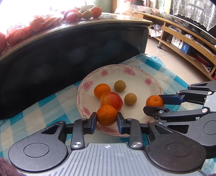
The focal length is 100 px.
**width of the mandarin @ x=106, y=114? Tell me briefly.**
In reality, the mandarin @ x=106, y=114 is 1.1 in wide.

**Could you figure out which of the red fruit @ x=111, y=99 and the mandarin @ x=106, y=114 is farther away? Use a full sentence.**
Between the red fruit @ x=111, y=99 and the mandarin @ x=106, y=114, the greater distance from the camera belongs to the red fruit.

